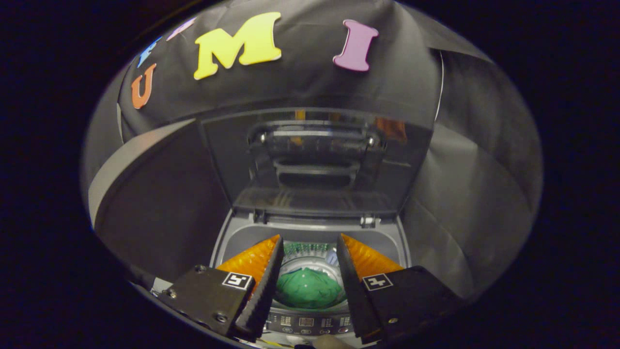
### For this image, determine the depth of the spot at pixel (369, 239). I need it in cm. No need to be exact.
roughly 28 cm

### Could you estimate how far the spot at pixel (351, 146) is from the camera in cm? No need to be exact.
roughly 21 cm

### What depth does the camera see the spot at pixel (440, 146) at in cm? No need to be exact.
roughly 45 cm

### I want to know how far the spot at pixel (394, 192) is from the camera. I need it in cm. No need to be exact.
roughly 25 cm

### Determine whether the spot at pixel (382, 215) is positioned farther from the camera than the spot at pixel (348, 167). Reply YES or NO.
YES

